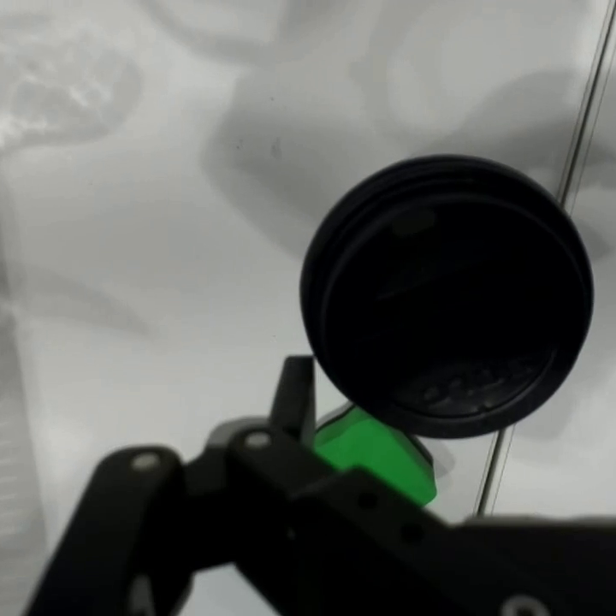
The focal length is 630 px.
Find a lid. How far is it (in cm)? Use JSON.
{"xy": [447, 295], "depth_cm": 16.0}
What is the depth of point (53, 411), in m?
0.29
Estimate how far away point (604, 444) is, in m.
0.30
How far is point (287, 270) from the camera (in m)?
0.26
